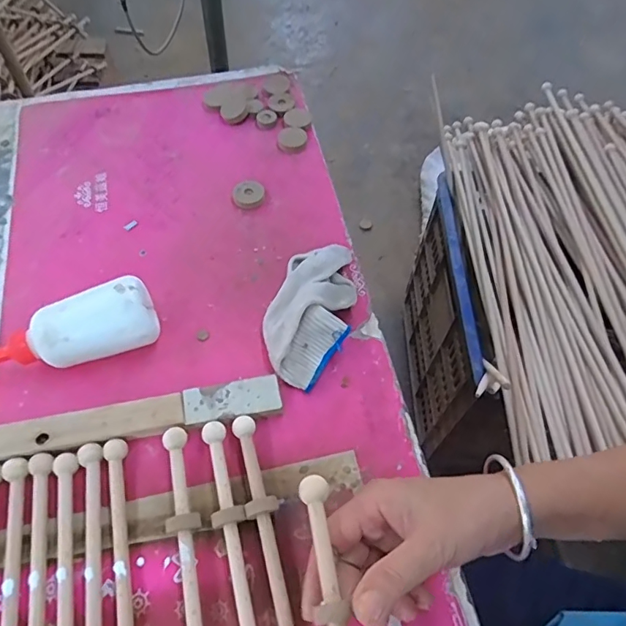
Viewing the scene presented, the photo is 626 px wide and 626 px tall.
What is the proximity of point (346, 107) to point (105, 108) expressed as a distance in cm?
114.0

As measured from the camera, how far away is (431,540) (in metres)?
0.298

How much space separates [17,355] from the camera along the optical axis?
1.384 ft

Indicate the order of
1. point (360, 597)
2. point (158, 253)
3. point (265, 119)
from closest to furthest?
point (360, 597) → point (158, 253) → point (265, 119)

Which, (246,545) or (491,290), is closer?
(246,545)

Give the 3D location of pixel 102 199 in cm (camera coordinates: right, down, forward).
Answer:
(-23.3, -12.6, 54.6)

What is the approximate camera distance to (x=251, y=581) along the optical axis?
360 millimetres

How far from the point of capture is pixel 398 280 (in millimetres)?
1320

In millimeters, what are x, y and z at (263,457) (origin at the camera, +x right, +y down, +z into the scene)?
(-41, 121, 413)

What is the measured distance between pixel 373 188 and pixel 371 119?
11.38 inches

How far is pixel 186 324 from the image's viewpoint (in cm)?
47.5

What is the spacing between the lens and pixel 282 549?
0.375m

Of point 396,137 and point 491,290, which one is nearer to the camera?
point 491,290

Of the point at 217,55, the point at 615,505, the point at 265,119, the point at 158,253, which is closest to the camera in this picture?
the point at 615,505

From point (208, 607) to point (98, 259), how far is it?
34.3 cm

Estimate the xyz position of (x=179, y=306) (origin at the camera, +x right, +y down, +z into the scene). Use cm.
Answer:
(-13.1, -0.7, 48.5)

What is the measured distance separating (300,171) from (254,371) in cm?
25.9

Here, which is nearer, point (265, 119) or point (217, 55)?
point (265, 119)

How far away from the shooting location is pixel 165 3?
1.687m

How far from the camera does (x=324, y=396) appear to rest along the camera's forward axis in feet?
1.437

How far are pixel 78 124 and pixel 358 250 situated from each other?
860mm

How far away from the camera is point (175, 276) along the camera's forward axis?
1.652ft

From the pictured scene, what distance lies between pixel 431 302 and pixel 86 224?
0.688 metres
